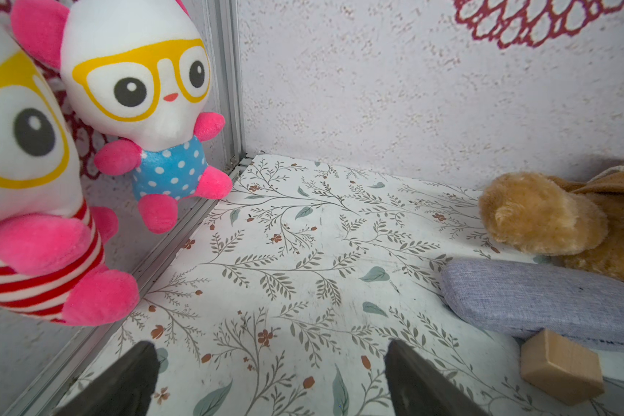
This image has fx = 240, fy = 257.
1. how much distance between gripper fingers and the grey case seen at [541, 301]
Straight-line range from the fingertips to the grey case seen at [541, 301]: 22.8 centimetres.
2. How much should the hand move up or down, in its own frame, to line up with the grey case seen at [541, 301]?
The TCP, moving up or down in the end effector's frame to center on the grey case seen at [541, 301], needs to go 5.4 centimetres down.
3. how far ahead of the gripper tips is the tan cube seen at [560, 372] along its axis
The remaining forward travel before the fingers are even with the tan cube seen at [560, 372] is 4.1 centimetres.
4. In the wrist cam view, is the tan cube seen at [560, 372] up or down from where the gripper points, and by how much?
Looking through the wrist camera, the vertical separation between the gripper's forward line and the tan cube seen at [560, 372] is 7.8 centimetres down.
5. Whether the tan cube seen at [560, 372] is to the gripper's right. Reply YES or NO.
YES
